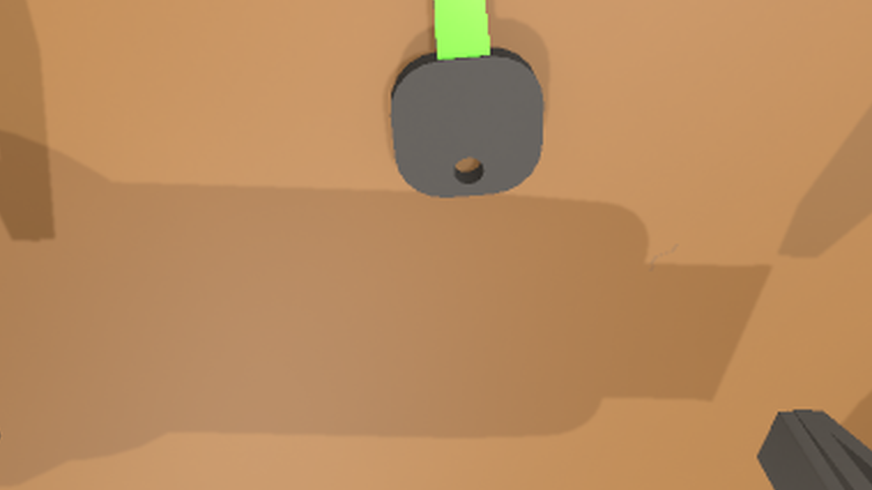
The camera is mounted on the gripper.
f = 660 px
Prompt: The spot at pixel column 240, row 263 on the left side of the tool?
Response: Yes

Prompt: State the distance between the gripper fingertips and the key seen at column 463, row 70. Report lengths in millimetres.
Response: Close to 48 millimetres.

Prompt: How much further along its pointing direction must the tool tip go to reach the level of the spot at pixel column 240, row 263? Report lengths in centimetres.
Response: Estimated 2.0 centimetres.

